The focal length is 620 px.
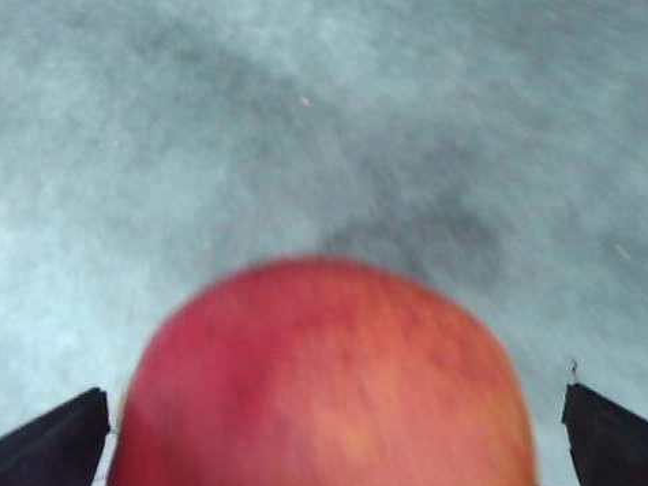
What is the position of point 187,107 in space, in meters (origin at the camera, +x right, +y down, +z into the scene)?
(-0.030, -0.030, 0.138)

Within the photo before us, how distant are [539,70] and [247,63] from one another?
0.060m

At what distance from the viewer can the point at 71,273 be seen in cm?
15.8

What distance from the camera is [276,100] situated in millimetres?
134

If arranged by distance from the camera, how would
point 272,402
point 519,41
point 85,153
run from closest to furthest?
point 272,402
point 519,41
point 85,153

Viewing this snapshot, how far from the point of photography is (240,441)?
8.9 cm

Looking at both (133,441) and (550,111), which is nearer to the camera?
(133,441)

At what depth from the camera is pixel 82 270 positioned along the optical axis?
0.157 metres

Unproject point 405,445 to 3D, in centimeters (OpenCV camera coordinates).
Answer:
(1.2, 2.9, 8.8)

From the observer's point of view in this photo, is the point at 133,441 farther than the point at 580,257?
No

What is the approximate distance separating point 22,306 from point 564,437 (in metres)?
0.134

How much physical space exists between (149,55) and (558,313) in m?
0.107

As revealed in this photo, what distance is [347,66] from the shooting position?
12.9cm

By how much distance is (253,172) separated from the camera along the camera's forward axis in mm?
140

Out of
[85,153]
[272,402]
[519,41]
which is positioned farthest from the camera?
[85,153]

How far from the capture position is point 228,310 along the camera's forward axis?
102 millimetres

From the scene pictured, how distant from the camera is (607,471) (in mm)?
98

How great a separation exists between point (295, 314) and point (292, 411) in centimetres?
1.6

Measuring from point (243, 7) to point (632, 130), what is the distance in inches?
3.25

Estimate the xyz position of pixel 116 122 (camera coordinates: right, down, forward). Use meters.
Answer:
(-0.047, -0.027, 0.142)

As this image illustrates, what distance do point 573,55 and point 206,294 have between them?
0.084 m

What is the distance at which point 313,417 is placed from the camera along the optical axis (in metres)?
0.089

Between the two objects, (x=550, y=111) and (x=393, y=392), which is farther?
(x=550, y=111)
